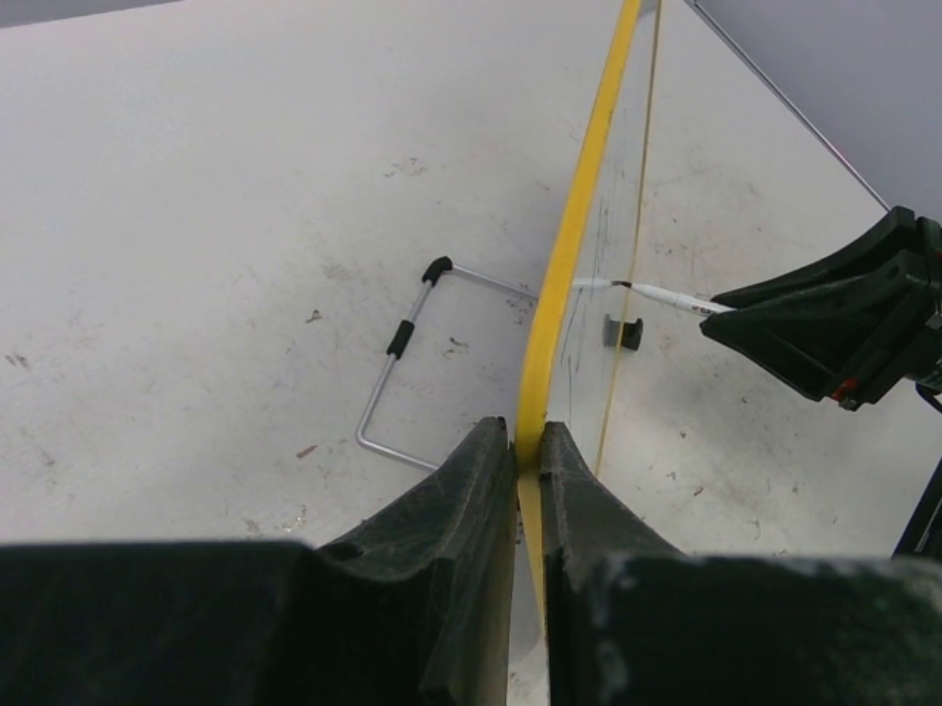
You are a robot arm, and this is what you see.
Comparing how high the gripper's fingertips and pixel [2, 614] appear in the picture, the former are higher.
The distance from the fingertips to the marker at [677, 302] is 26.8 centimetres.
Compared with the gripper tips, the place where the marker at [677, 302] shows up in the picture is higher.
